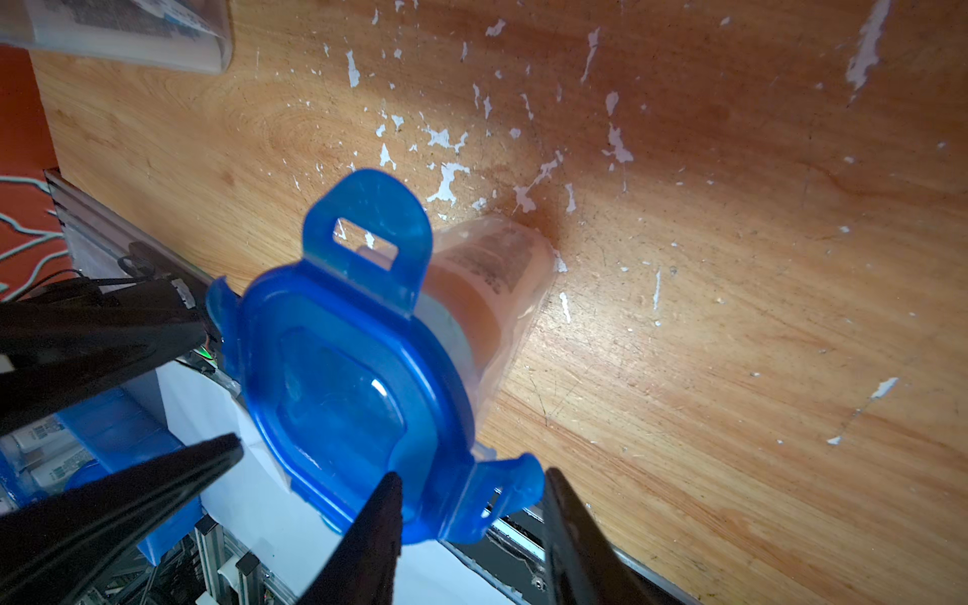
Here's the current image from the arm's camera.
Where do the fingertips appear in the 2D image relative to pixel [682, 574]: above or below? above
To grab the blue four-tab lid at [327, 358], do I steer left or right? left
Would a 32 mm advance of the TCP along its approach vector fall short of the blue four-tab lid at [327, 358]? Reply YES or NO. NO
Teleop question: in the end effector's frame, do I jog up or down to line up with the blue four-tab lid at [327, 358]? up
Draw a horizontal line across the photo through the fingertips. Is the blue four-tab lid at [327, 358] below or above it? above
